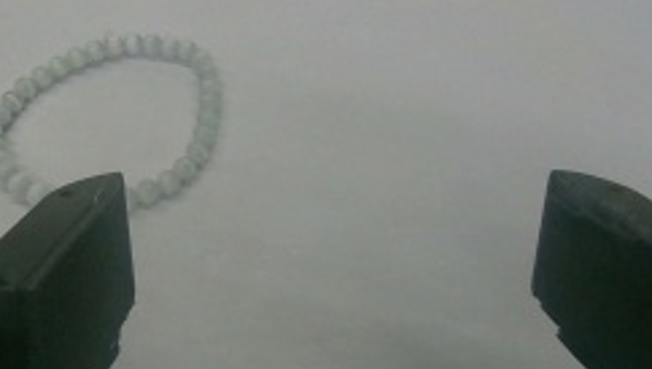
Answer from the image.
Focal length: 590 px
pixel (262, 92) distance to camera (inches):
7
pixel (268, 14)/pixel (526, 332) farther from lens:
pixel (268, 14)
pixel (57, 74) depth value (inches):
7
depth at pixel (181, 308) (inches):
5
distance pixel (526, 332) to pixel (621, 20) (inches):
5
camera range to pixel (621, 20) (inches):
8
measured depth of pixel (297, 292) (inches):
5
